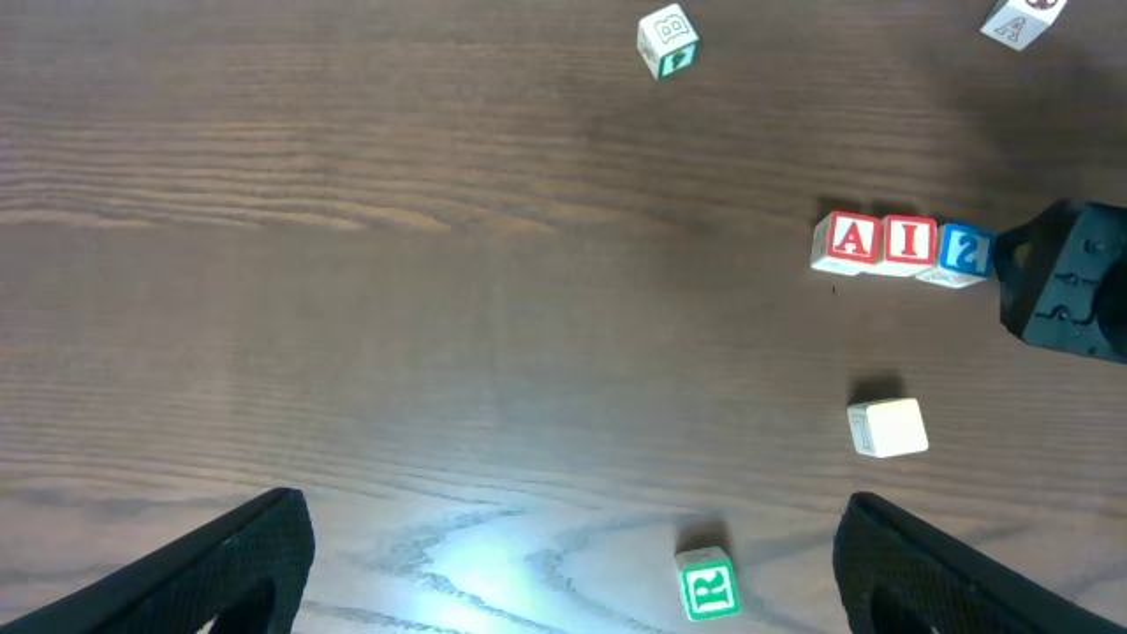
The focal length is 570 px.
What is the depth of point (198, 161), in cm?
41.3
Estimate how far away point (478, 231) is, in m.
0.392
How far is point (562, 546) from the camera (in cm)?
35.8
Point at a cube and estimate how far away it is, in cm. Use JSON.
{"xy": [710, 590], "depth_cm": 31.7}
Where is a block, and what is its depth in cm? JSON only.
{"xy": [886, 421], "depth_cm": 32.8}
